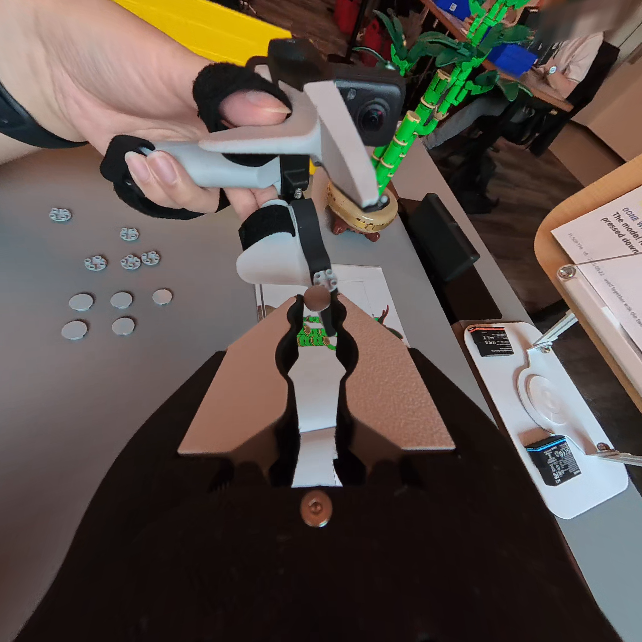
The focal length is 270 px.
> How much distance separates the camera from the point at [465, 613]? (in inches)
1.5 in
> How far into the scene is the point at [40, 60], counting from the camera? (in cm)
12.6 cm
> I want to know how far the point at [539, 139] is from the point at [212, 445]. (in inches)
125.6 in
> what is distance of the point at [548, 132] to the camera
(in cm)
213.5 cm
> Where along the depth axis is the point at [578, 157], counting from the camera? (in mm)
4081 mm
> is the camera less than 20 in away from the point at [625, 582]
Yes
